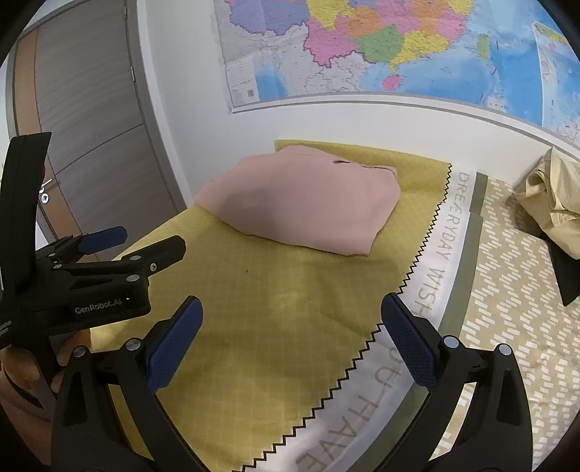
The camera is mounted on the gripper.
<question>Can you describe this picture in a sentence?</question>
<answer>A black two-fingered gripper is held over a bed with a mustard-yellow and patterned cover, with a folded pink cloth on it and a colourful map on the wall behind.</answer>
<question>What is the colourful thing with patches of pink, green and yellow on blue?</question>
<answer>A map on the wall</answer>
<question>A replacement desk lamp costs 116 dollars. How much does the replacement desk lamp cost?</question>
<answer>It costs 116 dollars.</answer>
<question>Which is further into the scene, the surface at (210, 155) or the surface at (448, 307)?</question>
<answer>The surface at (210, 155)</answer>
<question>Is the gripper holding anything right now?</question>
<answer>No, its fingers are open and there is nothing between them.</answer>
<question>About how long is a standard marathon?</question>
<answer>A standard marathon is about 42.2 kilometres long.</answer>
<question>The pink garment seen at (305, 203) vs the surface at (377, 282), which is nearer the lens?</question>
<answer>The surface at (377, 282)</answer>
